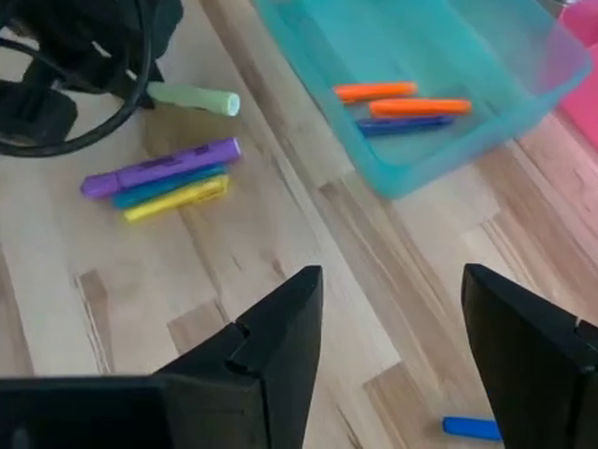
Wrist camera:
To get the tool pointing straight at the blue bin seen at <438, 26>, which way do I go and by how much? (in millimetres) -> right by 68; up by 72
Is the blue bin seen at <438, 26> still farther away than 180 millimetres along the line the tool tip is pointing? Reply YES or NO. -> YES
